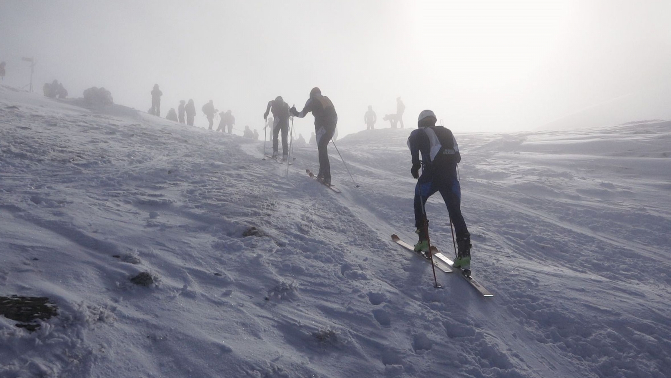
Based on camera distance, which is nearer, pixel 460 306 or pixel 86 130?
pixel 460 306

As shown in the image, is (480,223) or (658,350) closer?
(658,350)

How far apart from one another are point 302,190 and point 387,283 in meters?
4.30

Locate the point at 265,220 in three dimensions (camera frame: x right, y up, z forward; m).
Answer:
(-1.07, -0.48, 5.88)

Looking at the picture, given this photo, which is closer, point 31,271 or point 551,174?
point 31,271

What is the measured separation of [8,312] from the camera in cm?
274

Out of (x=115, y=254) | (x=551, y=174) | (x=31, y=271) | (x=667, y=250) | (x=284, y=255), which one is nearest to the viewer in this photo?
(x=31, y=271)

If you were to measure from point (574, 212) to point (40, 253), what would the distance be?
9198 millimetres

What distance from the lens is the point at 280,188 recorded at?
8320 millimetres

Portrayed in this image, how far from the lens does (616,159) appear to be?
41.2 ft

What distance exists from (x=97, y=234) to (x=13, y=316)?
1.81 metres

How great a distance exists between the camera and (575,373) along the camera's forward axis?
11.6 ft

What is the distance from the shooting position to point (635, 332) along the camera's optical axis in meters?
3.97

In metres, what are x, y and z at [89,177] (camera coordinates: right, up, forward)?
(-4.33, 0.21, 6.76)

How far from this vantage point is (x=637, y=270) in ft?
18.3

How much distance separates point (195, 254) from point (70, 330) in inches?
67.3

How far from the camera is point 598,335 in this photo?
3939mm

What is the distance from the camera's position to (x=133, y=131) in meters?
13.6

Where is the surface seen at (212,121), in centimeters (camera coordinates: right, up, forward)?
(-1135, 626, 3504)

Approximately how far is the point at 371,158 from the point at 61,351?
43.6 ft

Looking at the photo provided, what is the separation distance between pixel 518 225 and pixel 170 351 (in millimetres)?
6604

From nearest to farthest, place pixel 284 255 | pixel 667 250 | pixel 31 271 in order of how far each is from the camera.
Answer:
1. pixel 31 271
2. pixel 284 255
3. pixel 667 250

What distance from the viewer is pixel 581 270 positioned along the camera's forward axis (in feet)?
18.2
